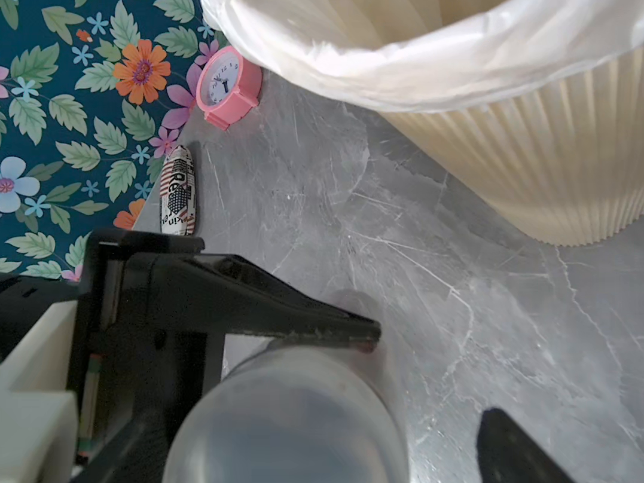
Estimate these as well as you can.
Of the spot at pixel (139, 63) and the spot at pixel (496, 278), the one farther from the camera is the spot at pixel (139, 63).
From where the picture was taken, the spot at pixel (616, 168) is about 174 millimeters away.
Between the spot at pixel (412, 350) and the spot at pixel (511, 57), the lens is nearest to the spot at pixel (511, 57).
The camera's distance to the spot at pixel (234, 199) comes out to 576 millimeters.
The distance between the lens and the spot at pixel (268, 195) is 538 millimeters.
